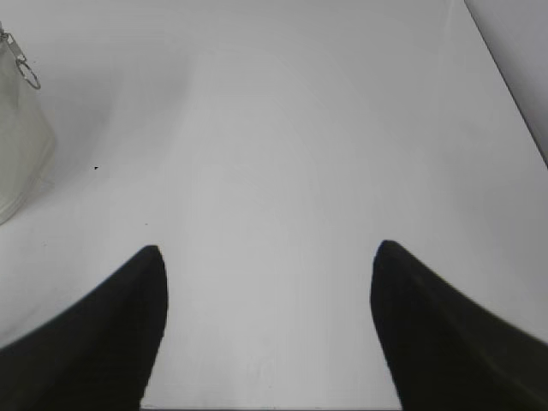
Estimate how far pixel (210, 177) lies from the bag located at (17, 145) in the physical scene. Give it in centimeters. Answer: 16.2
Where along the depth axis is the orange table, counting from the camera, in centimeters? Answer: No orange table in view.
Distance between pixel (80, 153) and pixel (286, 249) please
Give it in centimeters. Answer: 22.0
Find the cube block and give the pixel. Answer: Not in this picture.
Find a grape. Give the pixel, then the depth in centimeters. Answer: No grape visible.
